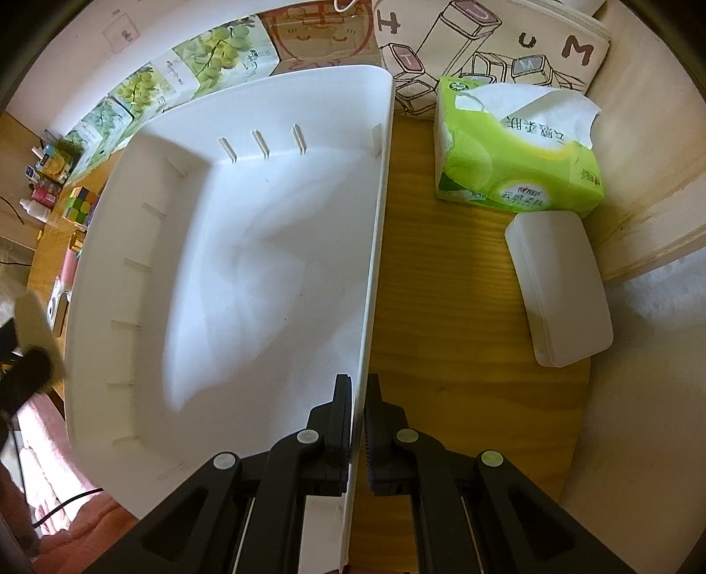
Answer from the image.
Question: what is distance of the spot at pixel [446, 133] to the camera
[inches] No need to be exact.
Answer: 6 inches

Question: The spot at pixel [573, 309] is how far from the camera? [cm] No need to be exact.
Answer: 15 centimetres

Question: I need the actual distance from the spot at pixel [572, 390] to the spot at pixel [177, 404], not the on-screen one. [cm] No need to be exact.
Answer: 33 centimetres

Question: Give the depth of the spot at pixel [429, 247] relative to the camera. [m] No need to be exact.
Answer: 0.19 metres

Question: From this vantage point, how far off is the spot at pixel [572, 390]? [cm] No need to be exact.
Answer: 16 centimetres

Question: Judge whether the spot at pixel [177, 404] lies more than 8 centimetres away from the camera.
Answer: Yes

